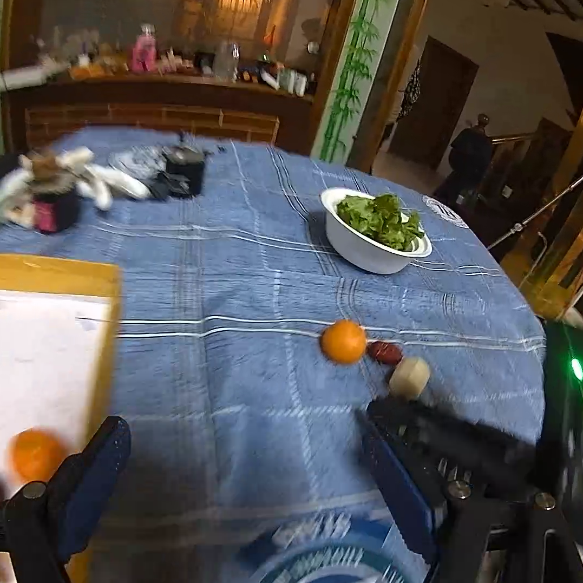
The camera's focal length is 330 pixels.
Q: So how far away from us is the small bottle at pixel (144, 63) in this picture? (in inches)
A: 32.7 in
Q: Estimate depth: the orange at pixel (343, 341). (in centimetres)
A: 25.5 cm
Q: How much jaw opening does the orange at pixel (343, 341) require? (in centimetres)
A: 3.8 cm
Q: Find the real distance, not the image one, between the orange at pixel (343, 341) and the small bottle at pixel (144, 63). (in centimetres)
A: 116.5 cm
